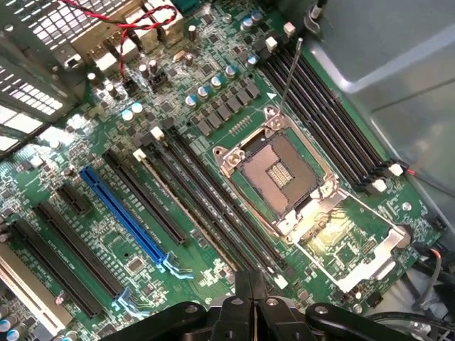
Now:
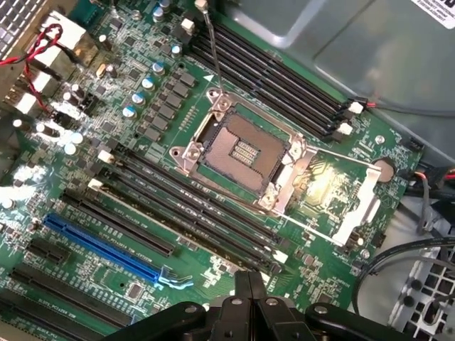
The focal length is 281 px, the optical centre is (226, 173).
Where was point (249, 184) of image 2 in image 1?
[274, 204]
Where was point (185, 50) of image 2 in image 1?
[259, 64]
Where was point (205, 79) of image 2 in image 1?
[267, 96]
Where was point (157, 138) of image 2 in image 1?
[206, 133]
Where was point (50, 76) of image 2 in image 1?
[135, 46]
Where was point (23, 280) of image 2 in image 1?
[43, 217]
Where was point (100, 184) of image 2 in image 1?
[144, 156]
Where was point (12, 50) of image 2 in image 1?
[115, 12]
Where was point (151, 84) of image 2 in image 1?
[219, 83]
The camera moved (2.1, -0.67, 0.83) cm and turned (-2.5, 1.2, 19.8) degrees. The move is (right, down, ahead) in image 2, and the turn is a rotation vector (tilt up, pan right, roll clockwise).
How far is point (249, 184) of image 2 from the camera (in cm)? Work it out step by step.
Same point in image 1: (274, 204)
Lens distortion: small
Corrected for the turn = (274, 204) rotated by (2.5, -1.2, -19.8) degrees = (273, 175)
Shift in x = 273 - 249 = 24 px
Pixels from centre = 273 - 226 = 47 px
Depth = (focal length * move right - pixels from centre * move ahead) / shift = (281 * 2.1 - 47 * 0.83) / 24 = (590.1 - 39.01) / 24 = 551.09 / 24 = 23.0 cm
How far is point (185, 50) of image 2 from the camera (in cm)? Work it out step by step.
Same point in image 1: (259, 64)
Lens distortion: small
Corrected for the turn = (259, 64) rotated by (2.5, -1.2, -19.8) degrees = (212, 46)
Shift in x = 212 - 185 = 27 px
Pixels from centre = 212 - 226 = -14 px
Depth = (focal length * move right - pixels from centre * move ahead) / shift = (281 * 2.1 - (-14) * 0.83) / 27 = (590.1 - (-11.62)) / 27 = 601.72 / 27 = 22.3 cm
